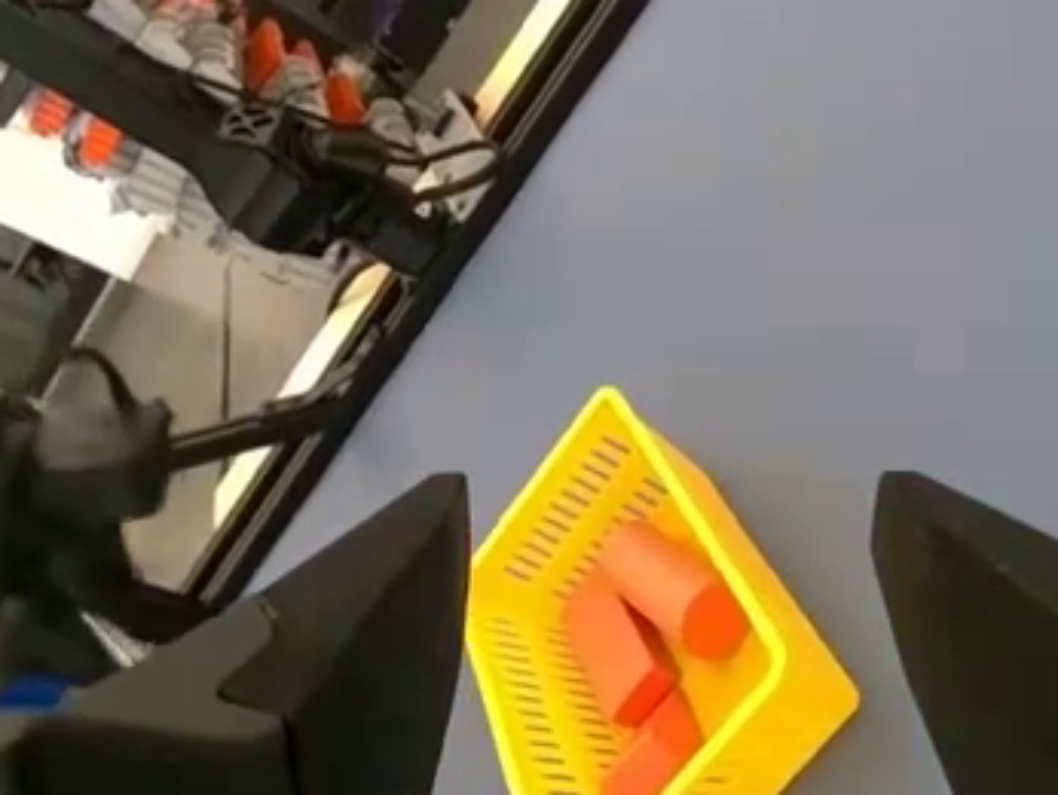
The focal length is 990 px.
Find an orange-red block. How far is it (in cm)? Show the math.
Location: (616, 643)
Endpoints: (584, 581), (650, 713)
Size in pixels = √((650 − 584)² + (713 − 581)²) = 148 px
Real size ≈ 5.8 cm
Depth = focal length × real size / size in pixels = 990 × 5.8 / 148 = 38.8 cm
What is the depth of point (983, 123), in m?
0.37
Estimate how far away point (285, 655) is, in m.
0.07
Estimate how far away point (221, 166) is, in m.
0.61
